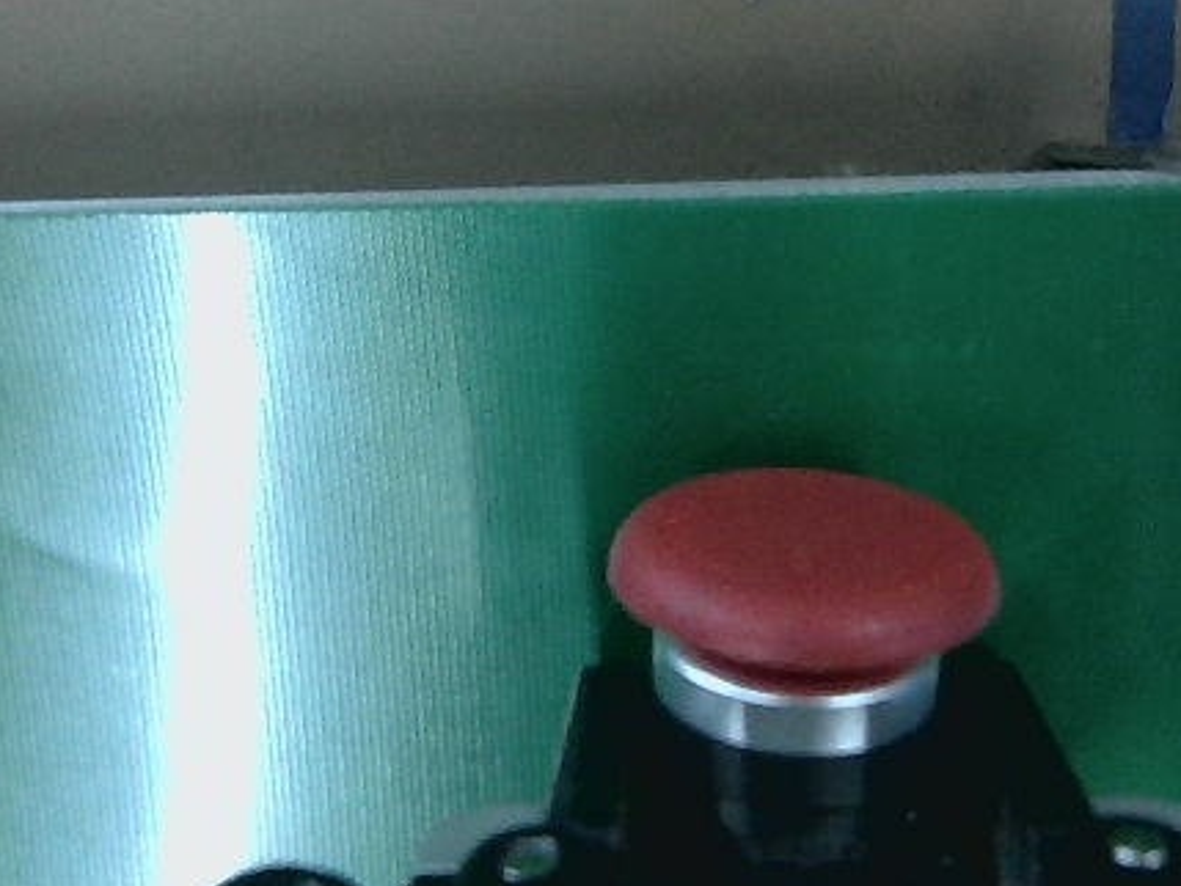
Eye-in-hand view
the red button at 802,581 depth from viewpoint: 13 cm.
